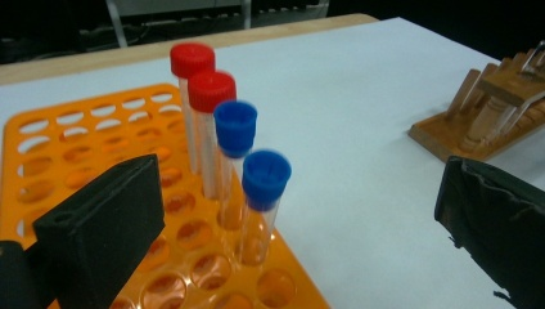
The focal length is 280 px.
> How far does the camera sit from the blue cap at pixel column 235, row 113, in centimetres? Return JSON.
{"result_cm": 10.7}
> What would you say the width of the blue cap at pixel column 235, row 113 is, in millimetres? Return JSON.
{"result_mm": 14}
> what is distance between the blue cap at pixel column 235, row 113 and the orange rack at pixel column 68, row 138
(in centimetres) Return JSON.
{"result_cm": 15.9}
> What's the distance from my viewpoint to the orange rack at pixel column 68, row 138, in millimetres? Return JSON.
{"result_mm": 197}
